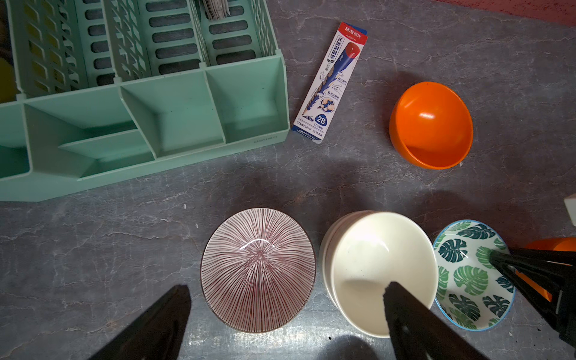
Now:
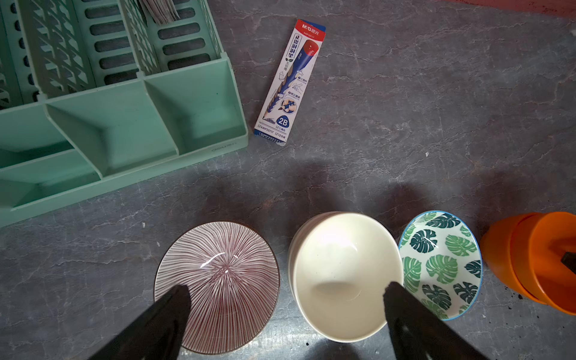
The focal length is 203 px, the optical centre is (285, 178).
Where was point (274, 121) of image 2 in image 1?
[313, 118]
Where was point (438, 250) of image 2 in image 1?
[467, 261]
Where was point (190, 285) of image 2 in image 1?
[227, 267]
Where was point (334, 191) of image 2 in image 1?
[365, 192]
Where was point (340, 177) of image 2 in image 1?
[371, 179]
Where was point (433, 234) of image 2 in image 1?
[463, 244]
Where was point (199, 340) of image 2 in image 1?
[237, 317]
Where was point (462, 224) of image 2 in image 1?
[496, 236]
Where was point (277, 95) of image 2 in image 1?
[317, 94]
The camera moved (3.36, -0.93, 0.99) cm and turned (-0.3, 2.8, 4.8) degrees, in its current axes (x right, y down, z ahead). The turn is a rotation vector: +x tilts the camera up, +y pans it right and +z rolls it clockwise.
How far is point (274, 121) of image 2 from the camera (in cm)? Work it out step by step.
Match in image 1: (313, 118)
Lens distortion: small
Corrected for the turn = (313, 118) rotated by (0.3, -2.8, -4.8) degrees = (298, 115)
Shift in x = 298 − 274 = 24 px
Pixels from centre = 298 − 285 = 13 px
Depth = (focal length × move right − pixels from centre × move ahead) ÷ shift = (203 × 3.36 − 13 × 0.99) ÷ 24 = (682.08 − 12.87) ÷ 24 = 669.21 ÷ 24 = 27.9 cm
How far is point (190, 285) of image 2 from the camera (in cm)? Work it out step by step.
Match in image 1: (227, 267)
Lens distortion: small, but non-square pixels can throw off triangulation
Depth ≈ 21.6 cm
